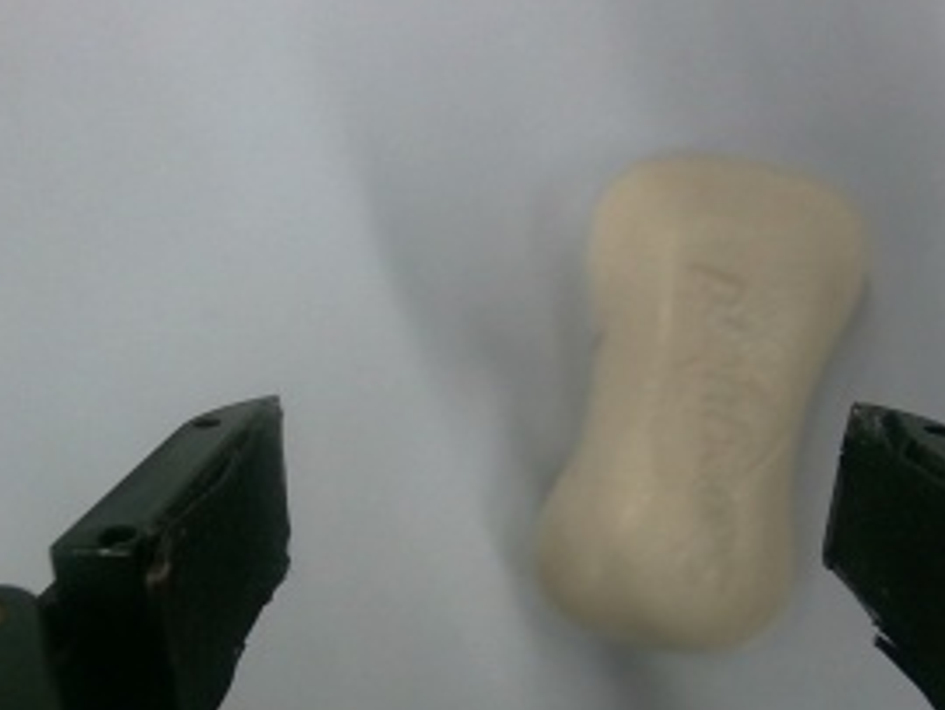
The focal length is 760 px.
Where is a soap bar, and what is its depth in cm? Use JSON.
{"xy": [701, 403], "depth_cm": 13.0}
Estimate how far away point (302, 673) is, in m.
0.175
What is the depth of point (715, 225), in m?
0.128
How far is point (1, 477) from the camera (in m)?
0.168
